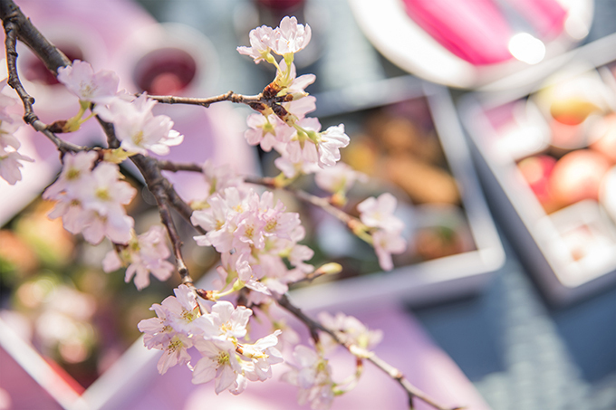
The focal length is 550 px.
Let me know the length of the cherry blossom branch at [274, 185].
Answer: 11.3 cm
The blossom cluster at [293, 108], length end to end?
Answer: 6.2 cm
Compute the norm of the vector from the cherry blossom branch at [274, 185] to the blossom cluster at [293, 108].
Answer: 8.0 cm
